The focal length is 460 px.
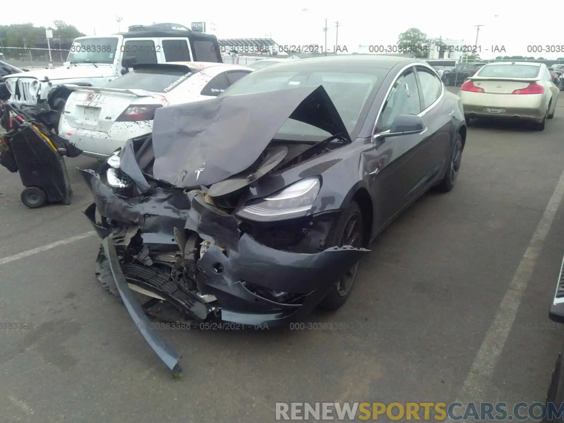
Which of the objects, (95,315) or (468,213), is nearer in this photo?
(95,315)

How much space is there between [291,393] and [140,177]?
170 centimetres

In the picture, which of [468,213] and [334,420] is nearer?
[334,420]

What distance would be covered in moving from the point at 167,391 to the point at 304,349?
0.86 metres

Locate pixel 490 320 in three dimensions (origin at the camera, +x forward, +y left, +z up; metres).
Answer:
(3.21, -1.46, -0.76)

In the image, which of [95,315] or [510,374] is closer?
[510,374]

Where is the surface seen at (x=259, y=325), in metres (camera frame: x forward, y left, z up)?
(2.70, 0.13, -0.67)

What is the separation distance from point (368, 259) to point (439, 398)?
5.65ft

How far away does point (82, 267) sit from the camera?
12.7 feet

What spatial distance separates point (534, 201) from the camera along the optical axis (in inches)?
221

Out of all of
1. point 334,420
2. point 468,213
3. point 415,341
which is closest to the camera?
point 334,420

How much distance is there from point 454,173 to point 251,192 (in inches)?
159

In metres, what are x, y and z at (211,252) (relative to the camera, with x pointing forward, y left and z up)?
(2.56, 0.39, -0.23)

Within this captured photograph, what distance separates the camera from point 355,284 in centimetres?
368

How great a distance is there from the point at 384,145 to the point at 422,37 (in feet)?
173

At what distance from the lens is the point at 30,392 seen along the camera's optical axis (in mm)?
2493

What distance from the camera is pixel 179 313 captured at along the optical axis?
9.74 feet

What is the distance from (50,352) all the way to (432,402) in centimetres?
226

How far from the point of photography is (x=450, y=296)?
3517 millimetres

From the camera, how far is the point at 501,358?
9.25 feet

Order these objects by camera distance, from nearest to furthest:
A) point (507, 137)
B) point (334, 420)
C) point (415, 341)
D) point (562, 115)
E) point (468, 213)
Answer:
point (334, 420) < point (415, 341) < point (468, 213) < point (507, 137) < point (562, 115)

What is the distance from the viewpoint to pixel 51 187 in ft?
17.3

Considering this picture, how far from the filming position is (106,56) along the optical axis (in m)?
9.57
